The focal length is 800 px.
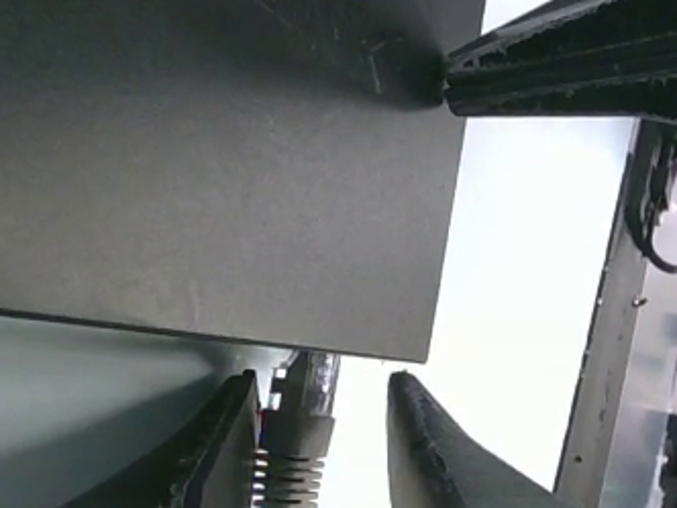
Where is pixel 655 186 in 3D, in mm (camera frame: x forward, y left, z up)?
(525, -206, 43)

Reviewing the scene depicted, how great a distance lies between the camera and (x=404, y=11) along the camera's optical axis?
14.4 cm

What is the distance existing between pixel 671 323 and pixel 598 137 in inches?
17.60

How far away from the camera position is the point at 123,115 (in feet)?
0.288

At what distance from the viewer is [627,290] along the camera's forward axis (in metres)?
0.525

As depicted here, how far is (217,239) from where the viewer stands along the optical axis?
4.11 inches

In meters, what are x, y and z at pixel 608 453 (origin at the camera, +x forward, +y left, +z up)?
(0.529, -0.181, -0.134)

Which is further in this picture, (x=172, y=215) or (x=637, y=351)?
(x=637, y=351)

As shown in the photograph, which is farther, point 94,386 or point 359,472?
point 359,472

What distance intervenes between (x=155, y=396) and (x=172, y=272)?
0.044 metres

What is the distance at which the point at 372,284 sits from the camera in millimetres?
144

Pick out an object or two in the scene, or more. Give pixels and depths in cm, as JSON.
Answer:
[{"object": "grey plug", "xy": [300, 429], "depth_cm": 14.5}]

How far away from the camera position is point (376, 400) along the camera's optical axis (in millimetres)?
211

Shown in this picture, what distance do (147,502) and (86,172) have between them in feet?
0.120

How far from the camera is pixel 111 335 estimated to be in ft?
0.404

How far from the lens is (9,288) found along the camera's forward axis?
0.251 feet

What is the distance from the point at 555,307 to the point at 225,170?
299 millimetres

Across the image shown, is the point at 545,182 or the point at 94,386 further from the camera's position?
the point at 545,182
